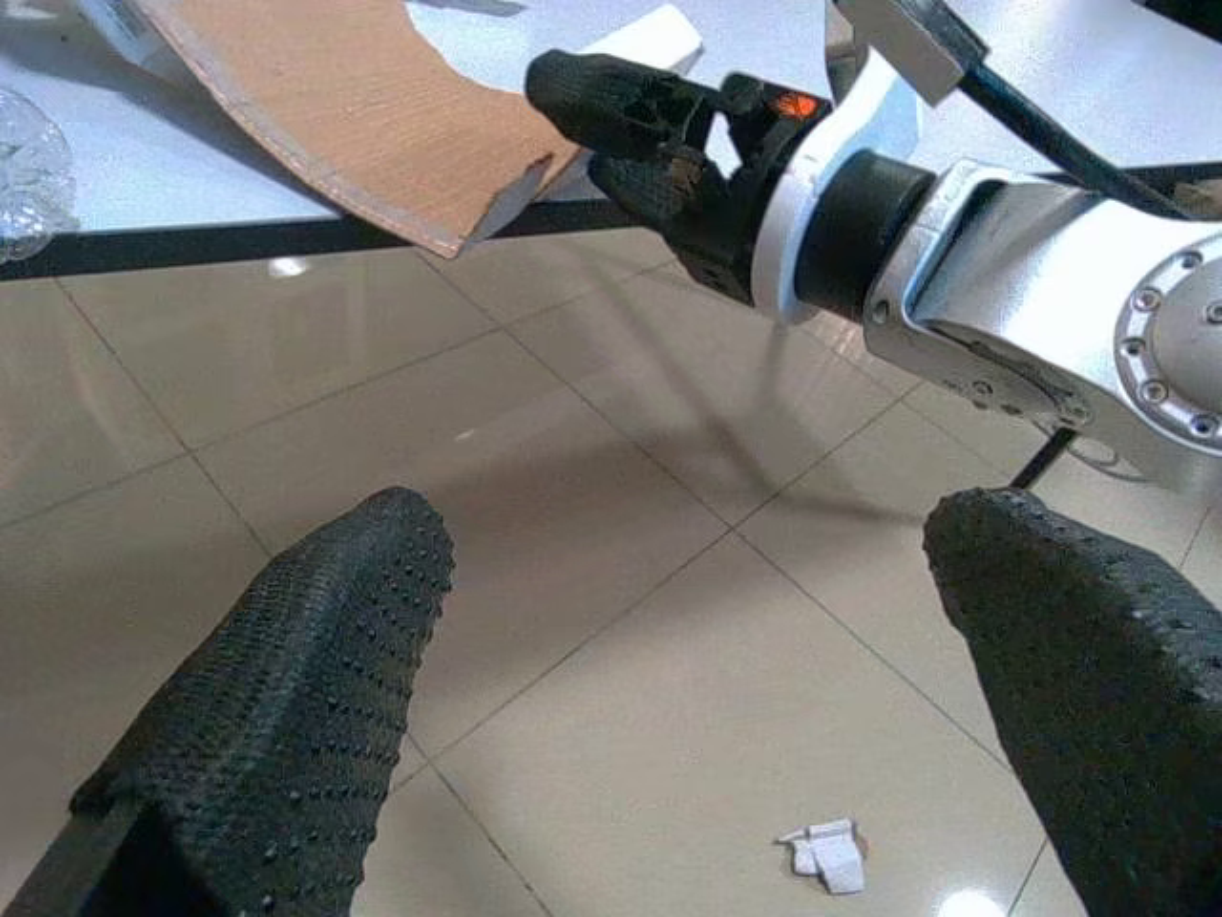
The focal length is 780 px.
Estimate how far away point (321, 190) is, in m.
0.271
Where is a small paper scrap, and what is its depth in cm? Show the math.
Pixel: (825, 854)
Opposite edges: (792, 867), (861, 853)
Span in pixels = sqrt((861 - 792)^2 + (867 - 853)^2) = 70 px
Physical span: about 7.5 cm
Depth = focal length * physical span / span in pixels = 780 * 7.5 / 70 = 83.6 cm
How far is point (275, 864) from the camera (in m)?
0.060
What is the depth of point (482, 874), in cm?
73.9
